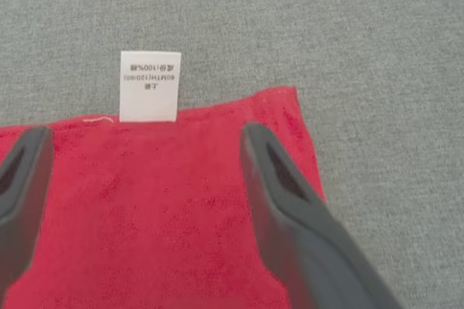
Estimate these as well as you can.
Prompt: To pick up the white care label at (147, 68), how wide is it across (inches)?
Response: approx. 1.0 in

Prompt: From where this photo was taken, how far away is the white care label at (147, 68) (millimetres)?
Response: approx. 195 mm

